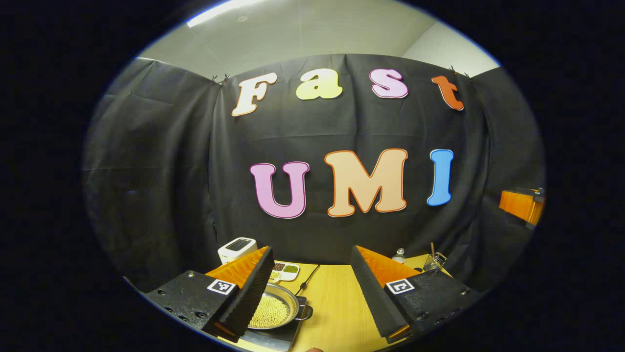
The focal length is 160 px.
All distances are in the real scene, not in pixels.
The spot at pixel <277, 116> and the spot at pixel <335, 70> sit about 41 centimetres from each other.
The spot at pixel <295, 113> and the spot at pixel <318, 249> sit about 73 centimetres from each other.
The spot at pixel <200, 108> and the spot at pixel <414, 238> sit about 149 centimetres from each other.
